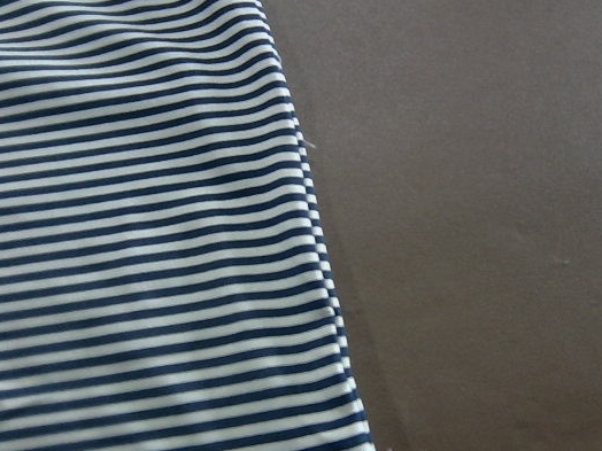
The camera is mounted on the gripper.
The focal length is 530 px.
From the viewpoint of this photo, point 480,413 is 164 mm away.
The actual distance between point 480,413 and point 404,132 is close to 102 mm.
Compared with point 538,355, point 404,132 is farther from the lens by 29 mm.
